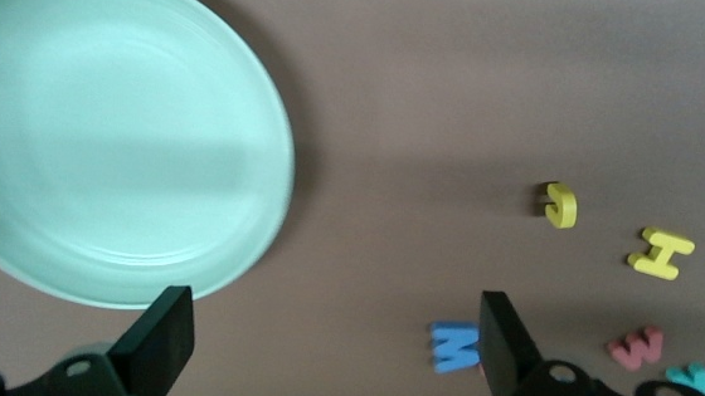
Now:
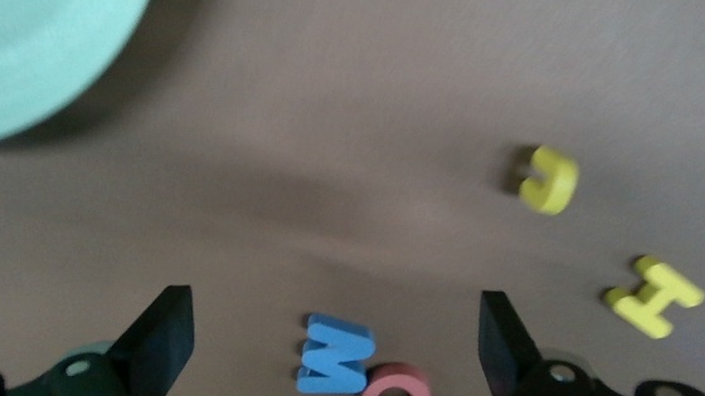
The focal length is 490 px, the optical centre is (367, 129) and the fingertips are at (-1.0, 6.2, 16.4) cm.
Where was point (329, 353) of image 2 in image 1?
[450, 345]
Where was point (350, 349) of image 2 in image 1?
[463, 338]
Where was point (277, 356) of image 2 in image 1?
[417, 353]
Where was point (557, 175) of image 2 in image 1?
[563, 203]
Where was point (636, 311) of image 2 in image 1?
[651, 265]
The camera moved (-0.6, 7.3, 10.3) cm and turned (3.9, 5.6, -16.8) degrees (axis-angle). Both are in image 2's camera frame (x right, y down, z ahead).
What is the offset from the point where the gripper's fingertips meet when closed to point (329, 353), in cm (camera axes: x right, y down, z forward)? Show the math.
In image 1: (450, 345)
Lens distortion: small
With the camera's turn undone = (450, 345) rotated by (-3.9, -5.6, 16.8) degrees = (332, 393)
Disparity in y = 393 − 353 = 40 px
Pixels from centre = 393 − 129 = 264 px
Depth = (focal length × move down − pixels from centre × move ahead) / disparity = (490 × 7.3 − 264 × 10.3) / 40 = (3577 − 2719.2) / 40 = 857.8 / 40 = 21.4 cm
Right of the camera = (x − centre x) × depth / focal length = (329 − 367) × 21.4 / 490 = -1.7 cm
Down from the camera = (y − centre y) × depth / focal length = (353 − 129) × 21.4 / 490 = 9.8 cm
From the fingertips = (right, down, depth) − fingertips = (-1.7, 9.8, 21.4) − (-1.0, 6.2, 16.4) = (-0.7, 3.6, 5.0) cm
Between the fingers? no
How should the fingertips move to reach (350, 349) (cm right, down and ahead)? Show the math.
In image 1: (463, 338)
Lens distortion: small
With the camera's turn undone = (463, 338) rotated by (-3.9, -5.6, 16.8) degrees = (346, 389)
Disparity in y = 389 − 349 = 40 px
Pixels from centre = 389 − 129 = 260 px
Depth = (focal length × move down − pixels from centre × move ahead) / disparity = (490 × 7.3 − 260 × 10.3) / 40 = (3577 − 2678) / 40 = 899 / 40 = 22.5 cm
Right of the camera = (x − centre x) × depth / focal length = (350 − 367) × 22.5 / 490 = -0.8 cm
Down from the camera = (y − centre y) × depth / focal length = (349 − 129) × 22.5 / 490 = 10.1 cm
From the fingertips = (right, down, depth) − fingertips = (-0.8, 10.1, 22.5) − (-1.0, 6.2, 16.4) = (0.2, 3.9, 6.1) cm
Between the fingers? no
